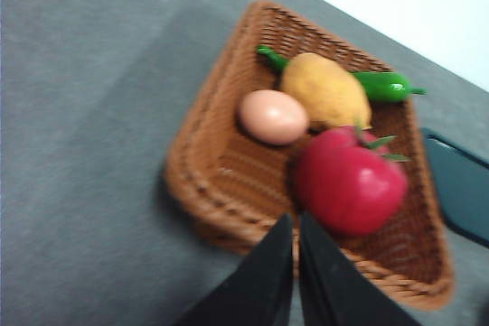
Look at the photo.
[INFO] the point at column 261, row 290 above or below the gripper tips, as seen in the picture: Below
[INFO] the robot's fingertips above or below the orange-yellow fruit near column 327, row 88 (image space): Below
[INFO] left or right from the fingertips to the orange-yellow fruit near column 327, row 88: Right
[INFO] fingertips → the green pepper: 0.317 meters
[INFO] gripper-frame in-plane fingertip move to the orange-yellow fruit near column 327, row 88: Right: 0.027 meters / down: 0.023 meters
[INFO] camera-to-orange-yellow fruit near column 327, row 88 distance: 0.359 meters
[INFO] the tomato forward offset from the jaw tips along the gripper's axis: 0.132 meters
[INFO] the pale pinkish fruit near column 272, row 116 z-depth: 0.325 meters
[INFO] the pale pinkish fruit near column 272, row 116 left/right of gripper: Left
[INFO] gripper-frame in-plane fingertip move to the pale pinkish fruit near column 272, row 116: Left: 0.020 meters / down: 0.035 meters
